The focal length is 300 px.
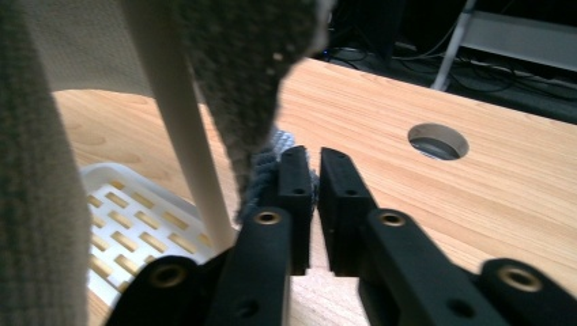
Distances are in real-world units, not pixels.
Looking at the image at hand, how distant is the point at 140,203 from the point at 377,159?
18.0cm

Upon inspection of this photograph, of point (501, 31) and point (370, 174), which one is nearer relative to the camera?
point (370, 174)

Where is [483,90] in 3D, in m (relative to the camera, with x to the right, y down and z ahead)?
(0.974, -0.361, 1.461)

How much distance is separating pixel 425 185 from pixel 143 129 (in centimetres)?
24.9

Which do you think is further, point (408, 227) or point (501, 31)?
point (501, 31)

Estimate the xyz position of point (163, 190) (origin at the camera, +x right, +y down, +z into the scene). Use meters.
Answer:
(-0.087, 0.020, 0.207)

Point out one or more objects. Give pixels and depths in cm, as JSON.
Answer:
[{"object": "rack", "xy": [128, 218], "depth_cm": 19.0}]

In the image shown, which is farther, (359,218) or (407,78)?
(407,78)

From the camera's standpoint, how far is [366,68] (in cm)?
165.1

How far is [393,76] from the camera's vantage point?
1.58 m

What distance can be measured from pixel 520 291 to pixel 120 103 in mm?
347

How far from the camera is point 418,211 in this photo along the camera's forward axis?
7.98 inches

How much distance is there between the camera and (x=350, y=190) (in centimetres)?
7.8

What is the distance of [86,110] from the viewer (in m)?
0.30

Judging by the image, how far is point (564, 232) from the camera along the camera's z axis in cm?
18.8

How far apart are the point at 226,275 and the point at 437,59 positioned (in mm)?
1894

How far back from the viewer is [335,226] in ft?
0.25

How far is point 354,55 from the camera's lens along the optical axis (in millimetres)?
1769
